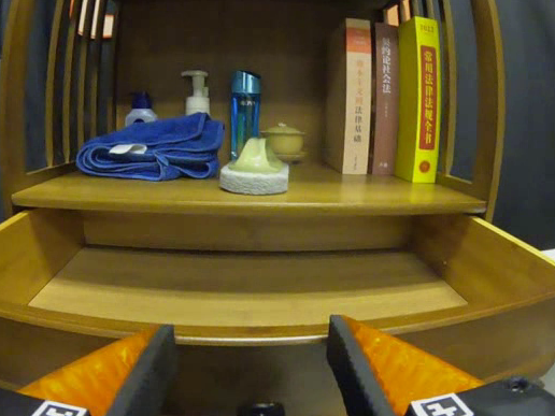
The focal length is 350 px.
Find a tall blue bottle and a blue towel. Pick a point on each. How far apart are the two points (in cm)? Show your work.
Tall blue bottle: pixel (242, 81), depth ≈ 59.6 cm
Blue towel: pixel (180, 140), depth ≈ 45.5 cm
Difference across the image ≈ 16.6 cm
Depth difference = 59.6 − 45.5 = 14.1 cm
Distance = √(difference across the image² + depth difference²) = √(16.6² + 14.1²) = 21.8 cm
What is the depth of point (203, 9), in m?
0.620
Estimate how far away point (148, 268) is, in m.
0.428
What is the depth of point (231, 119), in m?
0.637
